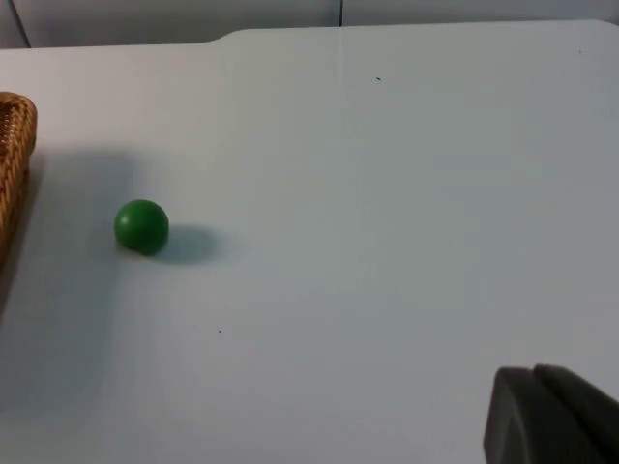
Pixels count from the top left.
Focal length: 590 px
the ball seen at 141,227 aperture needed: 4.1 cm
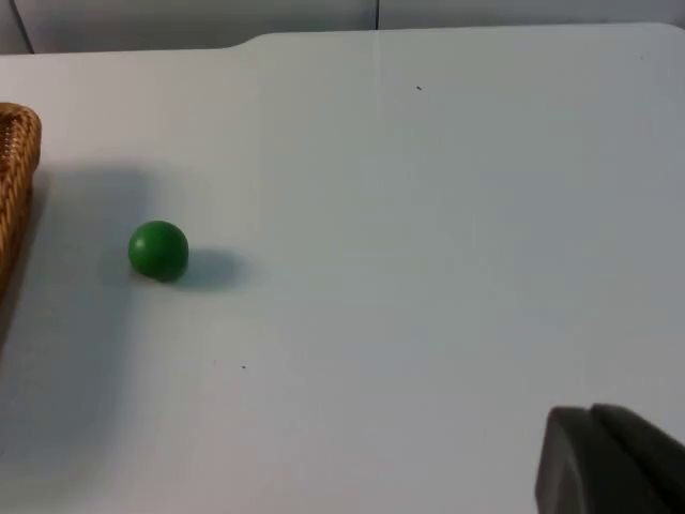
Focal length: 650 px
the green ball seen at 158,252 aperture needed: 4.2 cm
